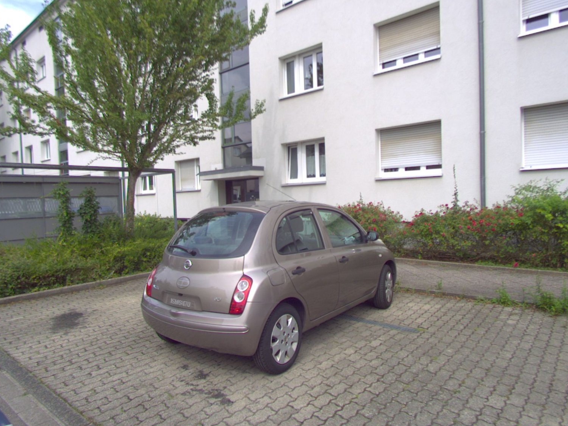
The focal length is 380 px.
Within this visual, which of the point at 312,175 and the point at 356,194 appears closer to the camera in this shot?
the point at 356,194

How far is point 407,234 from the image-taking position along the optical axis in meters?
9.82

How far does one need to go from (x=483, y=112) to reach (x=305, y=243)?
23.1 feet

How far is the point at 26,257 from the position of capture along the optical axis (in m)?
6.81

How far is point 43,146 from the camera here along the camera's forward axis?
87.3ft

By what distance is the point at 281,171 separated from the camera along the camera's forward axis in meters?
12.6

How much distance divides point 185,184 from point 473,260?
39.2 ft

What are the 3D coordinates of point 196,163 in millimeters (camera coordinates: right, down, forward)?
(-3726, -2031, 15808)

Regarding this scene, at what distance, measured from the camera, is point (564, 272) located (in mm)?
6486

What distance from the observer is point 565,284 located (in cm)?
582

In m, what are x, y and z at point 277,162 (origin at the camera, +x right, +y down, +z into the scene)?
(-0.22, -1.66, 12.65)

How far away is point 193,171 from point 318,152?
6348 millimetres

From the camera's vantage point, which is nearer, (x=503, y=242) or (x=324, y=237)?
(x=324, y=237)

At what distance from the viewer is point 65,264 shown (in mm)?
6865

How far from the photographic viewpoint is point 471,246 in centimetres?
804

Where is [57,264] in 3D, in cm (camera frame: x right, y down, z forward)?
(-417, 91, 683)

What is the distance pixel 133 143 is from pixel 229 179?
5652 mm

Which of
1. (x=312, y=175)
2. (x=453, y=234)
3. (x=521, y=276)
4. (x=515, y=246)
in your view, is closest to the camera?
(x=521, y=276)

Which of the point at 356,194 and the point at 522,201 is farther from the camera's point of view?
the point at 356,194

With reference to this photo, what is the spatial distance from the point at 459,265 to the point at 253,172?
7181 millimetres

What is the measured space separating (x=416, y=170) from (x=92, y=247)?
8.06 metres

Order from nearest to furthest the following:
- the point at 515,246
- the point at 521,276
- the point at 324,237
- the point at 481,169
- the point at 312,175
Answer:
the point at 324,237 → the point at 521,276 → the point at 515,246 → the point at 481,169 → the point at 312,175

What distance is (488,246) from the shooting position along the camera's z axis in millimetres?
7820
